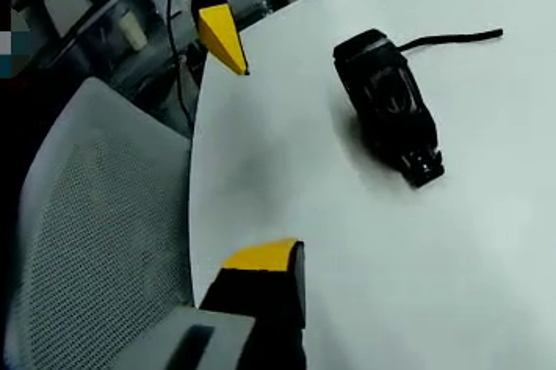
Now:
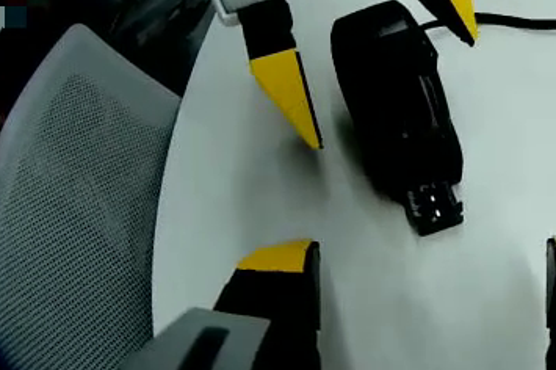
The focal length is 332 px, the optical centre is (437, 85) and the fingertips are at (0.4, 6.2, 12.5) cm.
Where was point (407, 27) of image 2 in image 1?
[386, 43]
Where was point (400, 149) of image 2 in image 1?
[391, 126]
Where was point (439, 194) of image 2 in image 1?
[424, 154]
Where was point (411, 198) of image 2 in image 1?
[404, 159]
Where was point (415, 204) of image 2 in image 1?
[408, 162]
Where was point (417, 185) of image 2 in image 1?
[407, 152]
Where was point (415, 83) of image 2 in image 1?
[396, 75]
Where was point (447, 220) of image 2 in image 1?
[433, 171]
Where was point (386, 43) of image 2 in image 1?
[371, 54]
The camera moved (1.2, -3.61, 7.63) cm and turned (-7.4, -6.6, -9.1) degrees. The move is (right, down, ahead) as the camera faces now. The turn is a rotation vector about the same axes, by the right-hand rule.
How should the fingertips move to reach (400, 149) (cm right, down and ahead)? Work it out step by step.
Match in image 1: (391, 126)
Lens distortion: small
With the camera's turn undone = (391, 126) rotated by (7.4, 6.6, 9.1) degrees = (427, 78)
Disparity in y = 78 − 149 = -71 px
Pixels from centre = 78 − 85 = -7 px
Depth = (focal length × move down − pixels from centre × move ahead) ÷ disparity = (332 × (-3.61) − (-7) × 7.63) ÷ (-71) = (-1198.52 − (-53.41)) ÷ (-71) = -1145.11 ÷ (-71) = 16.1 cm
Right of the camera = (x − centre x) × depth ÷ focal length = (400 − 437) × 16.1 ÷ 332 = -1.8 cm
Down from the camera = (y − centre y) × depth ÷ focal length = (149 − 85) × 16.1 ÷ 332 = 3.1 cm
Offset = (right, down, depth) − fingertips = (-1.8, 3.1, 16.1) − (0.4, 6.2, 12.5) = (-2.2, -3.1, 3.6) cm
If I closed now, would that point be between the fingertips? no
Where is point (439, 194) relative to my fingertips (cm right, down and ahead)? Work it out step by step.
Match in image 1: (424, 154)
Lens distortion: small
With the camera's turn undone = (424, 154) rotated by (7.4, 6.6, 9.1) degrees = (455, 111)
Disparity in y = 111 − 194 = -83 px
Pixels from centre = 111 − 85 = 26 px
Depth = (focal length × move down − pixels from centre × move ahead) ÷ disparity = (332 × (-3.61) − 26 × 7.63) ÷ (-83) = (-1198.52 − 198.38) ÷ (-83) = -1396.9 ÷ (-83) = 16.8 cm
Right of the camera ≈ 0.1 cm
Down from the camera ≈ 5.8 cm
Offset = (right, down, depth) − fingertips = (0.1, 5.8, 16.8) − (0.4, 6.2, 12.5) = (-0.3, -0.4, 4.3) cm
If I closed now, would that point be between the fingertips? no
